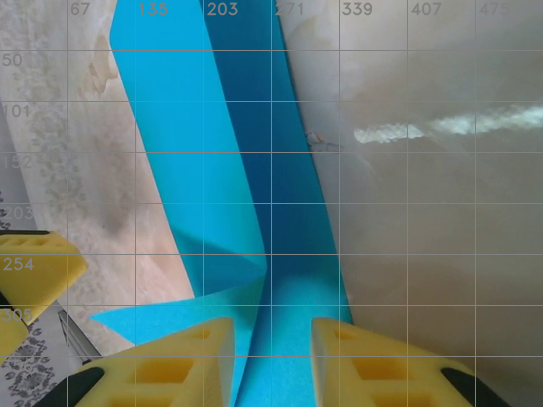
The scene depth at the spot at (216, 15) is 0.102 metres.
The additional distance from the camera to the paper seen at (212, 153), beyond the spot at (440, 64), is 0.054 metres.
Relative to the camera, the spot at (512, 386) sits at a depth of 0.068 metres.
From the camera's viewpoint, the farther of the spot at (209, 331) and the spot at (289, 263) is the spot at (289, 263).
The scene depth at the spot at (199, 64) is 0.115 metres.
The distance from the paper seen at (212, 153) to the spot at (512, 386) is 0.103 metres.
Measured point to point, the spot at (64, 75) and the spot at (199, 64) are 0.192 metres apart.
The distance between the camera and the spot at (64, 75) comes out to 0.247 metres.
